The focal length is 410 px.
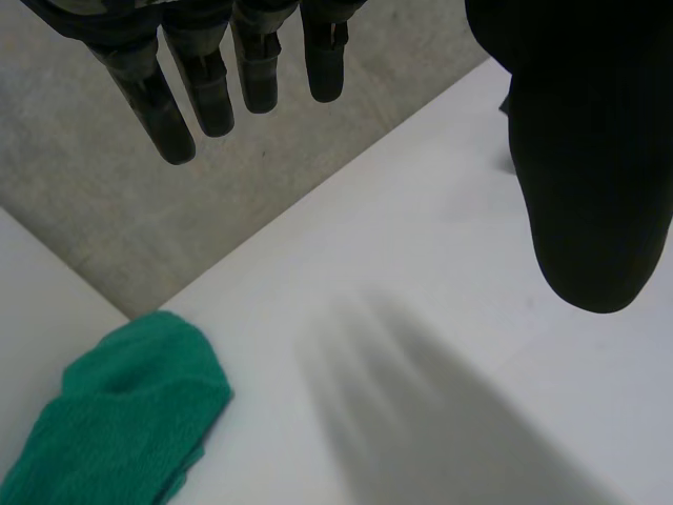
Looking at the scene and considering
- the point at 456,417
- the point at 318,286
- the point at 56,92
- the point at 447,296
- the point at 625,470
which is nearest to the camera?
the point at 625,470

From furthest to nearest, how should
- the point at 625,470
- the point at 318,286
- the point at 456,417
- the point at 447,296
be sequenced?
the point at 318,286 > the point at 447,296 > the point at 456,417 > the point at 625,470

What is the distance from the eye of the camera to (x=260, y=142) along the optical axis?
682 millimetres

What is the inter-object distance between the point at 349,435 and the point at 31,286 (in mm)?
523

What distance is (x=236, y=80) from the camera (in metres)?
0.637

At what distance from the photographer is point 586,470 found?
18.1cm

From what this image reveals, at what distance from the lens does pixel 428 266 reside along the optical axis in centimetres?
35.8

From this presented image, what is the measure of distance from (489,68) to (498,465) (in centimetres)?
66.2

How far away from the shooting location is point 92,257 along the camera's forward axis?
669 mm

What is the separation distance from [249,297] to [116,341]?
0.168 metres

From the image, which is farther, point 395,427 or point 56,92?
point 56,92

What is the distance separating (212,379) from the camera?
0.365 metres

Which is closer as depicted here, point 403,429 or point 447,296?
point 403,429

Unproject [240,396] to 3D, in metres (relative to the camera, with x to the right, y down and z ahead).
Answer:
(-0.084, 0.122, 0.358)

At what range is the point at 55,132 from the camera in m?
0.598

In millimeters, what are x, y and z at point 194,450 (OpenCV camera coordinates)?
(-114, 155, 325)

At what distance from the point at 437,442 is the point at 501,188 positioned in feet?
0.825

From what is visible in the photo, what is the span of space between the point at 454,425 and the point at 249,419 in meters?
0.170

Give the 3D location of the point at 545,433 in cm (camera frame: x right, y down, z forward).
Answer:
(10.2, 8.8, 20.1)

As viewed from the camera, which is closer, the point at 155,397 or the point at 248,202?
the point at 155,397

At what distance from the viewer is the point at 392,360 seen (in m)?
0.294

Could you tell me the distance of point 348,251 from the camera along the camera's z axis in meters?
0.464

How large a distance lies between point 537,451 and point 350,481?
0.103 metres
